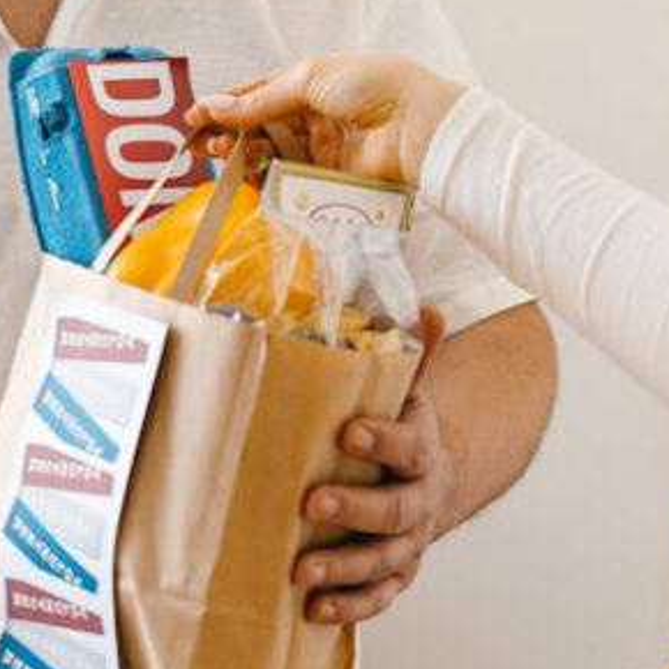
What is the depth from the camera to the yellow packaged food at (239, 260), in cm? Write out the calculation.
Edges: (122, 252), (316, 304)
True size parallel to the image plane ~ 10.4 cm
Apparent size = sqrt((316 - 122)**2 + (304 - 252)**2) = 201 px
Focal length ~ 2050 px
Distance = focal length * true size / apparent size = 2050 * 10.4 / 201 = 106.1 cm
